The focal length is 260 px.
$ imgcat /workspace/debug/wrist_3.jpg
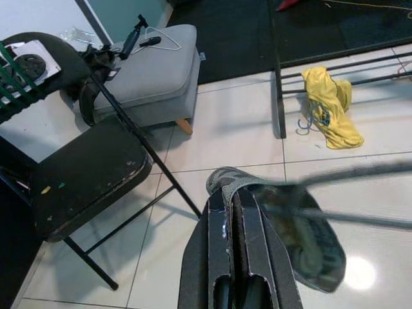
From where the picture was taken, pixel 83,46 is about 1039 millimeters away.
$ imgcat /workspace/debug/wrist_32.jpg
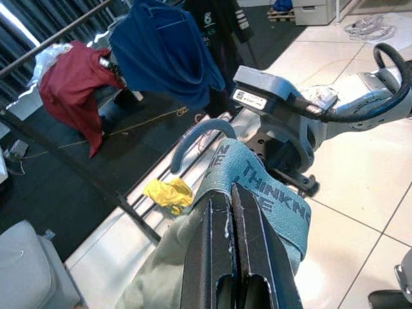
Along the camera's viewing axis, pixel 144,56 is 1049 millimeters out.
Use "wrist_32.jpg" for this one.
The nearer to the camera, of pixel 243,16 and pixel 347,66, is pixel 243,16.
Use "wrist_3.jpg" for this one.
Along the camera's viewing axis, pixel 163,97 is 941 millimeters out.
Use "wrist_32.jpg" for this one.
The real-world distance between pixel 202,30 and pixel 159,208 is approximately 787 millimeters.
